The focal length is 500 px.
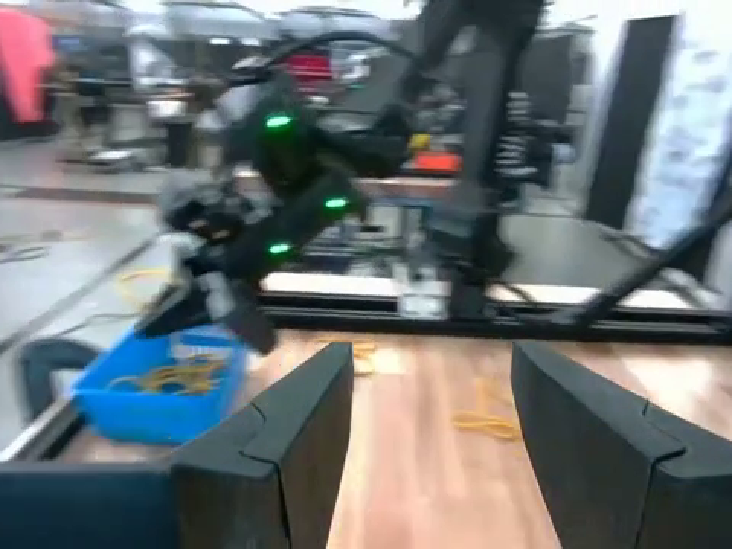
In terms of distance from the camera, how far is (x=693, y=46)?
10.129 ft

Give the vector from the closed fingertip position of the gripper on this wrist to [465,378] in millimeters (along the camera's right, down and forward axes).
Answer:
(91, 91, 412)

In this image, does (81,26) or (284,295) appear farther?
(81,26)

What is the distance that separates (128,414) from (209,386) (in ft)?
0.31

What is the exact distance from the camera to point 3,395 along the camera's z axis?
186.4cm

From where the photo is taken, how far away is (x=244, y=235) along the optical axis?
39.2 cm

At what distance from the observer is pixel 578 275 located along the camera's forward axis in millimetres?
3027

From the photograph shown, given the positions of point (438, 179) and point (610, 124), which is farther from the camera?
point (610, 124)

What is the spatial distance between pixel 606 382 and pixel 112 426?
414 mm

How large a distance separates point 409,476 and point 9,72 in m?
5.58

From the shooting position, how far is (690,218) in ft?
10.06

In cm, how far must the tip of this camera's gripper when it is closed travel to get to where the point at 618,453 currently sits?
4.8

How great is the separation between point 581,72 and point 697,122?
1157 millimetres

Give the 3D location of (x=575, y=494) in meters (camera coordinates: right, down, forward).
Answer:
(0.033, 0.035, 0.076)

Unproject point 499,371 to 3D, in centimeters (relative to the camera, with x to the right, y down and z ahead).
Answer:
(14.7, 10.7, 53.5)

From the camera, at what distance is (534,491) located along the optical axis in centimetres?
37.5

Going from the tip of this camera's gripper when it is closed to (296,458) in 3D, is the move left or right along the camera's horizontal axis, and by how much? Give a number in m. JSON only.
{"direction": "left", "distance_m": 0.025}

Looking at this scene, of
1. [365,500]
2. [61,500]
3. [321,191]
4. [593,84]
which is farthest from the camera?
[593,84]

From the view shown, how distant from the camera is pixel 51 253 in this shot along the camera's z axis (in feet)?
10.70

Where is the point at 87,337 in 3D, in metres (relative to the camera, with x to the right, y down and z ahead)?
(-1.249, 0.286, 2.282)

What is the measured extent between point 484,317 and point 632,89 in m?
3.63

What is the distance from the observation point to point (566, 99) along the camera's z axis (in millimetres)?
3796

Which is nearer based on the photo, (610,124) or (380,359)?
(380,359)

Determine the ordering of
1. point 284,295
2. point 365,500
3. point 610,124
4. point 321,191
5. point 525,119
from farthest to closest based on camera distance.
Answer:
1. point 610,124
2. point 525,119
3. point 284,295
4. point 321,191
5. point 365,500

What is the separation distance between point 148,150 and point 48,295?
2.73 metres

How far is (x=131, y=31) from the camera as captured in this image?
4586mm

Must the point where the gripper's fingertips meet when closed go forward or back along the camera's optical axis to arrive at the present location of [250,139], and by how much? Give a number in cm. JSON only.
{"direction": "forward", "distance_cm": 24.6}
